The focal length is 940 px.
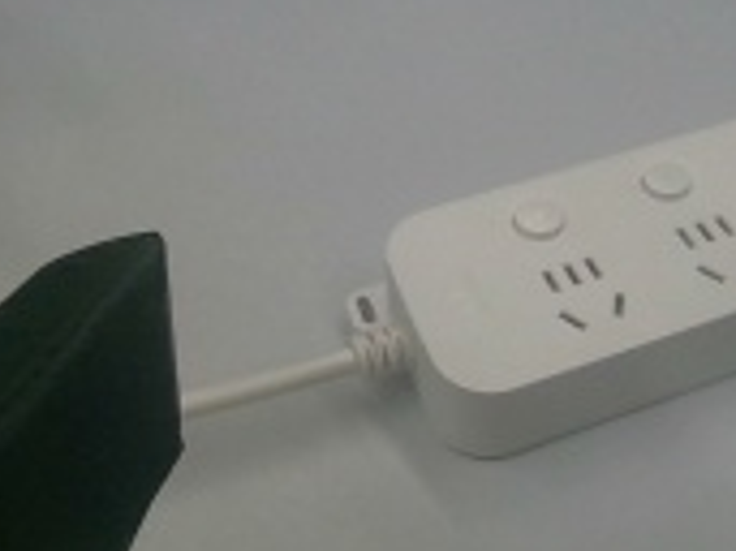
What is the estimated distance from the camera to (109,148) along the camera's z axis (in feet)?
1.15

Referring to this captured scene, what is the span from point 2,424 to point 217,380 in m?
0.21

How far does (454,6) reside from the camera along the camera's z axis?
1.301ft

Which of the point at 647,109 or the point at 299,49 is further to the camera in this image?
the point at 299,49

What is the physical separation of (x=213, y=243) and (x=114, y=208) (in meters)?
0.04

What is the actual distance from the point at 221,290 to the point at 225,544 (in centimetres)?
8.5

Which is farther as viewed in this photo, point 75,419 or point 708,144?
point 708,144

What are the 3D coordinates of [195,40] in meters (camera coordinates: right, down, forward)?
(-0.071, -0.098, 0.391)

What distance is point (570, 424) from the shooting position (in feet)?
0.83

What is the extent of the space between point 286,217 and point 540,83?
0.380ft

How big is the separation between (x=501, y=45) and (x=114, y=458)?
322mm

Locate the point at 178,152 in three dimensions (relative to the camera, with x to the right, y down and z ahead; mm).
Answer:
(-69, -45, 345)

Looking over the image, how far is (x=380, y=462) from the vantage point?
0.26m

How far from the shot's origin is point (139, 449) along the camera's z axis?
0.09 metres

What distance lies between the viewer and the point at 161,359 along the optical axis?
0.09 meters

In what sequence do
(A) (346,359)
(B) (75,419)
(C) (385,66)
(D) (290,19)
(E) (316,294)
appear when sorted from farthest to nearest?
(D) (290,19) > (C) (385,66) > (E) (316,294) > (A) (346,359) > (B) (75,419)

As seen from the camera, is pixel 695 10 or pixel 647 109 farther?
pixel 695 10

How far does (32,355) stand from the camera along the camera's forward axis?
2.93 inches

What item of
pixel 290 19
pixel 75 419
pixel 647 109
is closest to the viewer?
pixel 75 419

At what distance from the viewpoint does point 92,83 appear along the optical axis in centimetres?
37.6

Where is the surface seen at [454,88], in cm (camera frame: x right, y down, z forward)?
(3.4, -7.3, 36.0)

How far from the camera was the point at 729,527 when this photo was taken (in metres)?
0.24

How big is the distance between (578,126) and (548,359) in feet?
0.44
